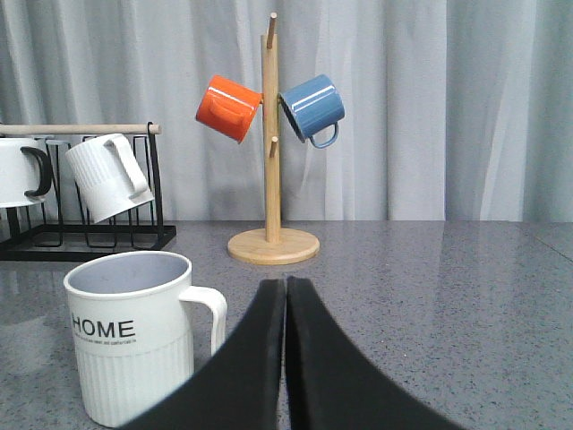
1. Which is nearer in depth, pixel column 535, row 277 or pixel column 53, row 330?
Pixel column 53, row 330.
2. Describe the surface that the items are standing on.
A dark grey speckled tabletop
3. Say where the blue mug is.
The blue mug is hanging on the wooden stand, to the right of the orange mug.
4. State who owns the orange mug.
Can't tell from the photo
5. Estimate the distance from the camera to the cup located at column 135, row 344.
Approximately 27.5 centimetres.
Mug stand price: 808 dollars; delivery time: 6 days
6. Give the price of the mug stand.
808 dollars
7. Measure pixel column 91, row 110 to the cup located at column 135, row 344, straight line.
Approximately 62.5 centimetres.
